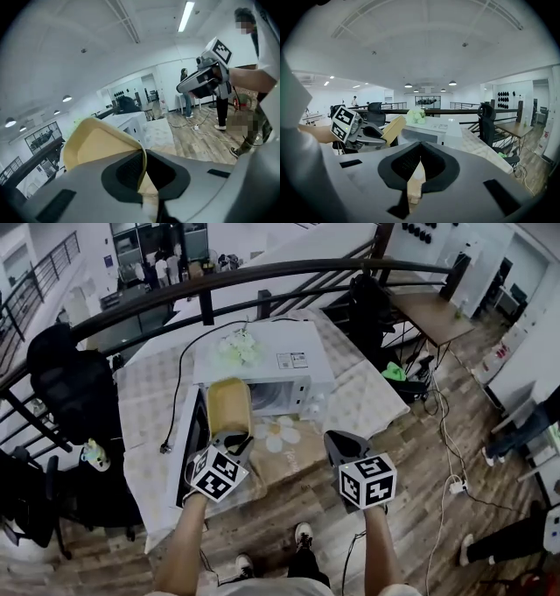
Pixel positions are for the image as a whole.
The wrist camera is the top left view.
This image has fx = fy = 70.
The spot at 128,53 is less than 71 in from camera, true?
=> no
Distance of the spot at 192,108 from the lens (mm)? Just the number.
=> 2753
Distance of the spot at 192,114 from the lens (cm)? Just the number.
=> 227.8
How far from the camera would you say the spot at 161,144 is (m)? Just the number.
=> 0.484
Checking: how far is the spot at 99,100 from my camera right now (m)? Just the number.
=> 4.239
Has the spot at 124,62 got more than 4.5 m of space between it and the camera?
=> no
